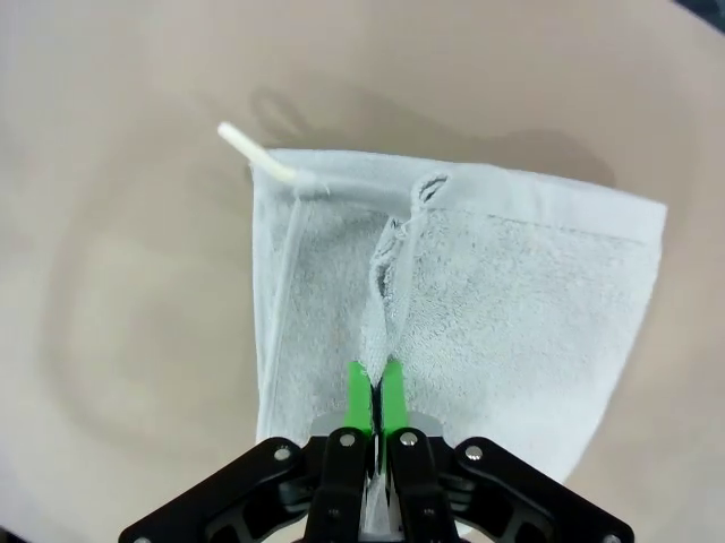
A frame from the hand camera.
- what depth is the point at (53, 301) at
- about 20 cm
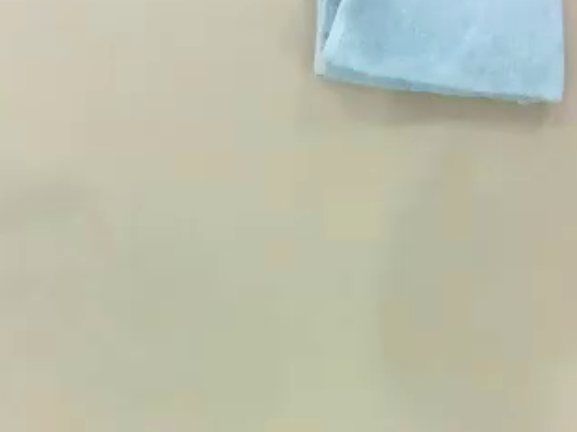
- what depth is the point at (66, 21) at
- about 48 cm
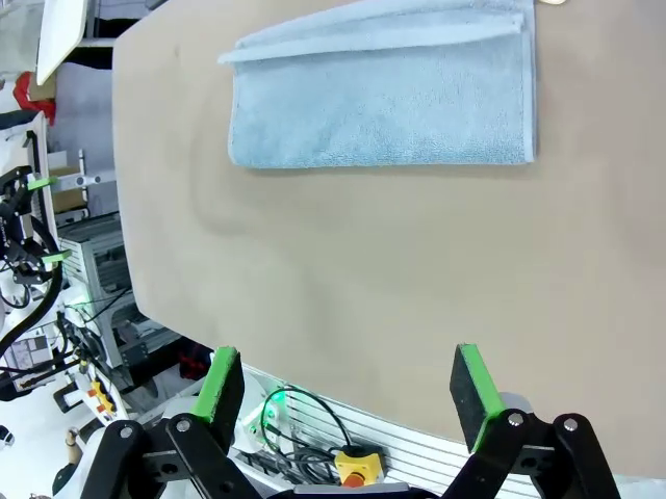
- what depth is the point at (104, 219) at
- about 172 cm
